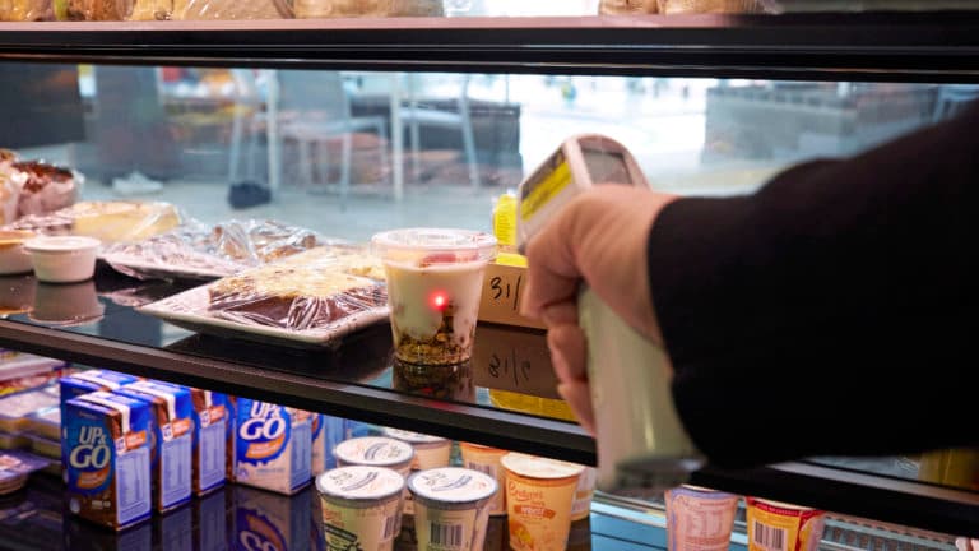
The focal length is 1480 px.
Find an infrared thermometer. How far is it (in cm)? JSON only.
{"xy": [611, 341], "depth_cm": 81.4}
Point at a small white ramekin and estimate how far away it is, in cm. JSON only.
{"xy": [63, 258], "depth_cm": 130.4}
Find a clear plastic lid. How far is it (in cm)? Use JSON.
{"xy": [434, 246], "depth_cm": 105.3}
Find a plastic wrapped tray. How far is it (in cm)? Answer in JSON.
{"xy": [287, 300], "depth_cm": 114.2}
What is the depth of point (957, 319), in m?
0.730
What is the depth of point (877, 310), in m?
0.740
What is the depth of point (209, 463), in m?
1.367
